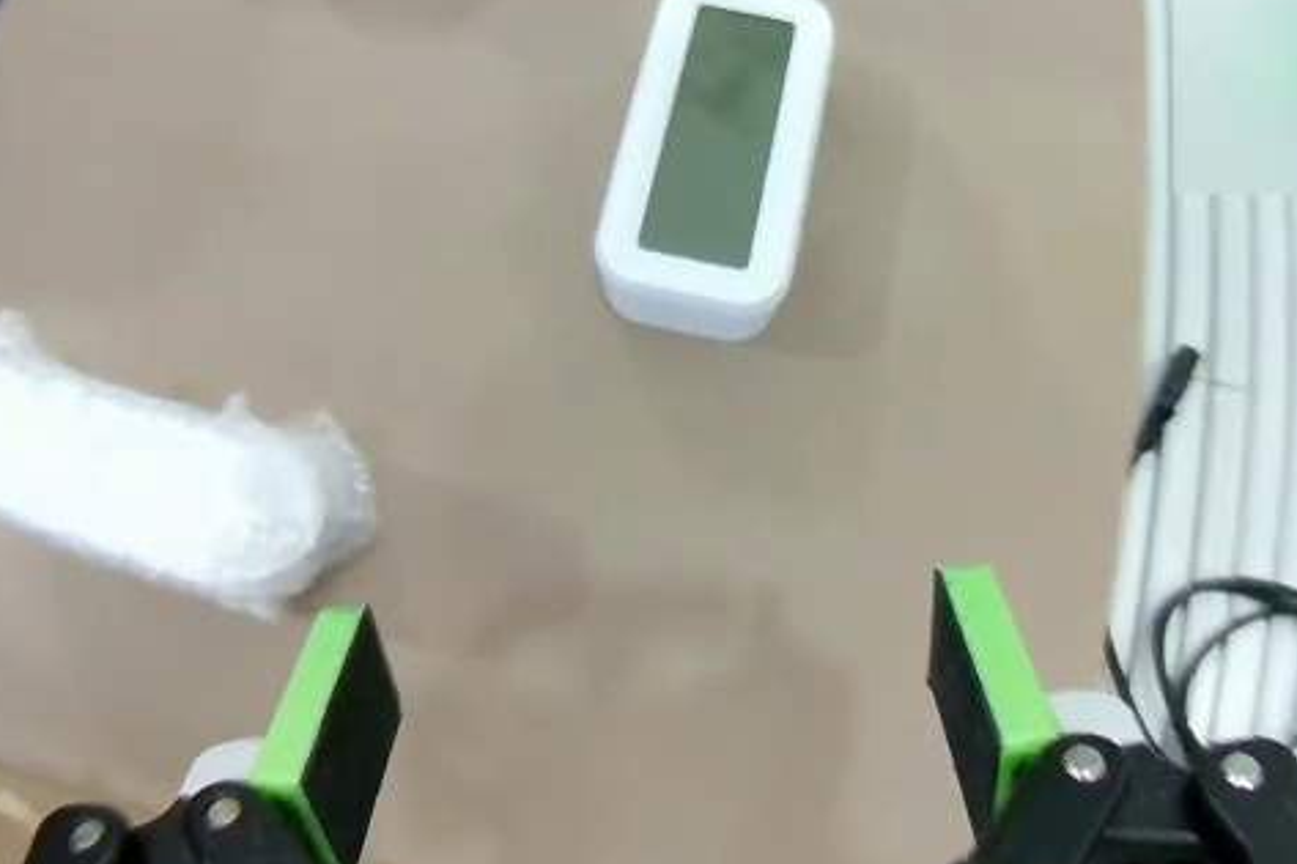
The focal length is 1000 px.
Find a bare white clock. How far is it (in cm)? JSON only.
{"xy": [719, 152], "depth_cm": 36.0}
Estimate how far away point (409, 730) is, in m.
0.346
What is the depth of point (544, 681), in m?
0.351
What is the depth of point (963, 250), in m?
0.398
